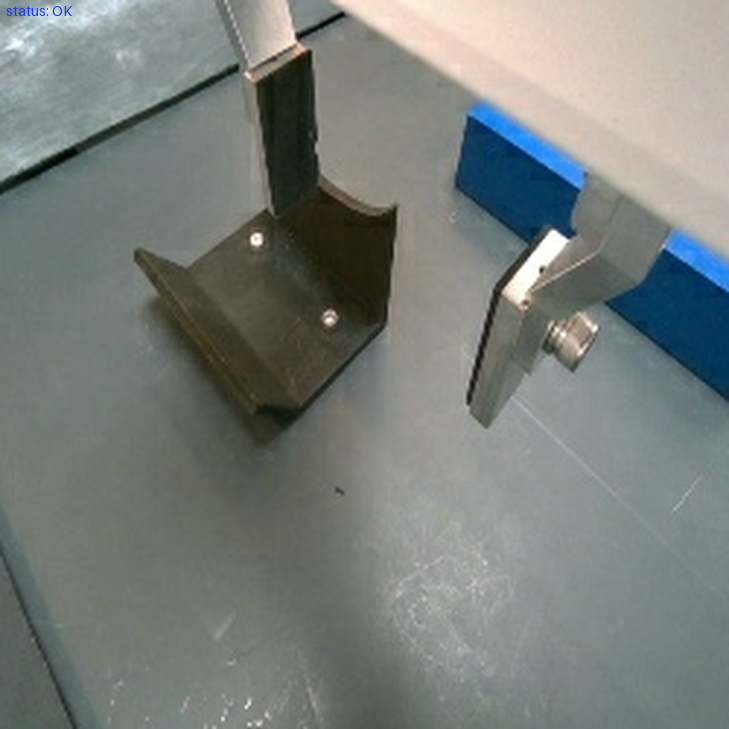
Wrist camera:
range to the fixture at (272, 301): 301mm
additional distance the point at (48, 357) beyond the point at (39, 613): 68mm
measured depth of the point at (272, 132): 157mm
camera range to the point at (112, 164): 370mm
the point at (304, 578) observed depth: 227mm
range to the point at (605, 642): 219mm
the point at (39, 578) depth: 221mm
